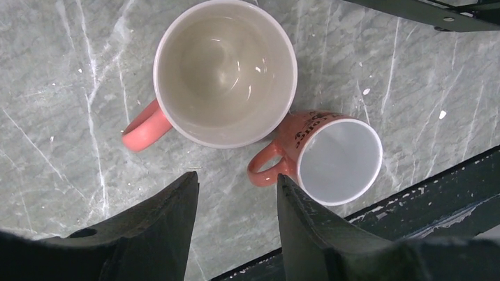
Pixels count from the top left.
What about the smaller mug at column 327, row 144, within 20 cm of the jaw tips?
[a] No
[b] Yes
[b]
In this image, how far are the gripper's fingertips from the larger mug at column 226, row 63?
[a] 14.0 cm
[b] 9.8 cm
[a]
